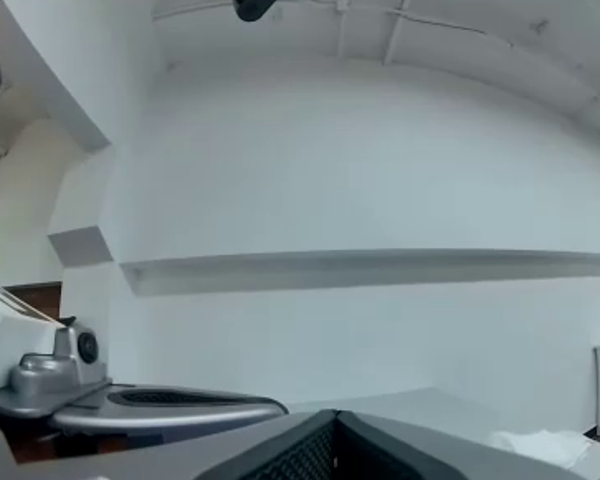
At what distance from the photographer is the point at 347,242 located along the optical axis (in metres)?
1.242

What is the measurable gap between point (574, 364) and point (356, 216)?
78.65 inches

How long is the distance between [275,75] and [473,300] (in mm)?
2020

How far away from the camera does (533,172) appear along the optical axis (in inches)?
56.09

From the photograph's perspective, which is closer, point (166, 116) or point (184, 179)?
point (184, 179)

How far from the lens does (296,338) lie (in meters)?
1.243

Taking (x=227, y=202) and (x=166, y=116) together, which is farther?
(x=166, y=116)

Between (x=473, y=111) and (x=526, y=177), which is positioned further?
(x=473, y=111)

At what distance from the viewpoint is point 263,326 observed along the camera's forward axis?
1274mm

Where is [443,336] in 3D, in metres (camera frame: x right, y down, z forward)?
(0.814, 0.534, 1.191)

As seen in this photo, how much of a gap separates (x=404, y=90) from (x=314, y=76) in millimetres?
646

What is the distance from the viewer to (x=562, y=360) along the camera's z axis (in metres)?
1.043

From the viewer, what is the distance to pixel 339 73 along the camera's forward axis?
171.7 centimetres

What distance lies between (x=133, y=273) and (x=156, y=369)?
1.829ft

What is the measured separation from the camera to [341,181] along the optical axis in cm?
137.4

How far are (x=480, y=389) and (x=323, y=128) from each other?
186.0 cm

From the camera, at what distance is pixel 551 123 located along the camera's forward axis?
1.667 m

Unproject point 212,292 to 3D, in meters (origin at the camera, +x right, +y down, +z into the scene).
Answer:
(-0.487, 0.273, 1.349)

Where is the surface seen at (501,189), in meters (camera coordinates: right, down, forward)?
(1.315, -0.400, 1.360)

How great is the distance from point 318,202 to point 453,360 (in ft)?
3.868

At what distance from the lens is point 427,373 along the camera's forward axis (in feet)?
3.694
